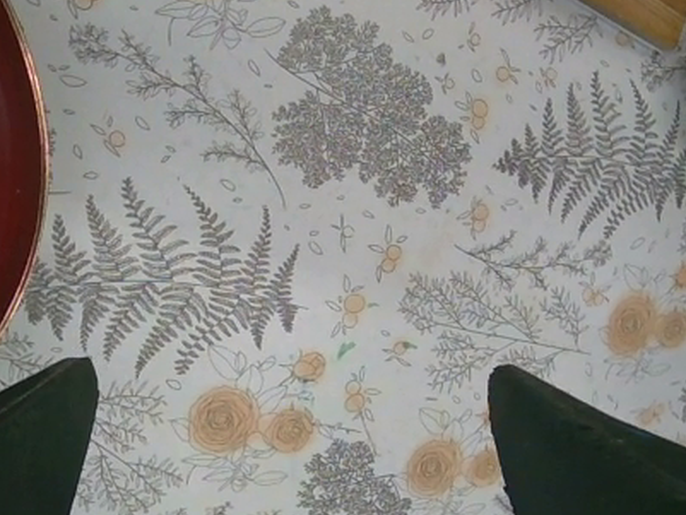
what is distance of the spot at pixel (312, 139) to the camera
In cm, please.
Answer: 35.7 centimetres
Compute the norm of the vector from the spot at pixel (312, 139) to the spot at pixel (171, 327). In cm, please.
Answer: 12.3 centimetres
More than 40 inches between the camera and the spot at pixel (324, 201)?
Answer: no
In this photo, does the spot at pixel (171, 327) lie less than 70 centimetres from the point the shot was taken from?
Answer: yes
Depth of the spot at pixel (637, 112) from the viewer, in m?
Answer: 0.441 metres
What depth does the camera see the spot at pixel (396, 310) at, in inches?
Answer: 15.6 inches
